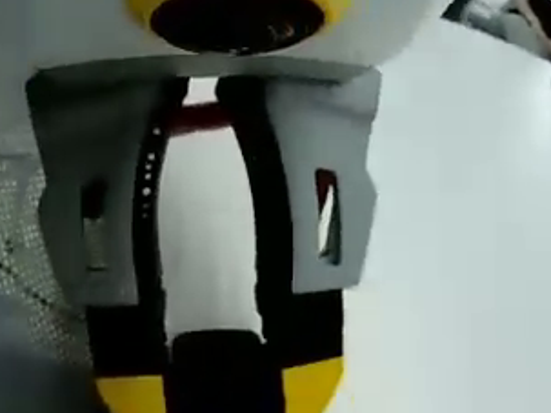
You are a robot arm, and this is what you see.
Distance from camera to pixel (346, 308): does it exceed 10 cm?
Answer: Yes
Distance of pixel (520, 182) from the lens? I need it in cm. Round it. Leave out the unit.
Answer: 29
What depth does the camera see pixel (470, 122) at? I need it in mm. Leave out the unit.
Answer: 349
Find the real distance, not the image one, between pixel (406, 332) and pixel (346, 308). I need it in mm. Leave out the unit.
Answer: 33
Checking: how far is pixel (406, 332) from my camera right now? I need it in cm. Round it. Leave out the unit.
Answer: 18
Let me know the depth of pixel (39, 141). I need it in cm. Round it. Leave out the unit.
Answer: 8
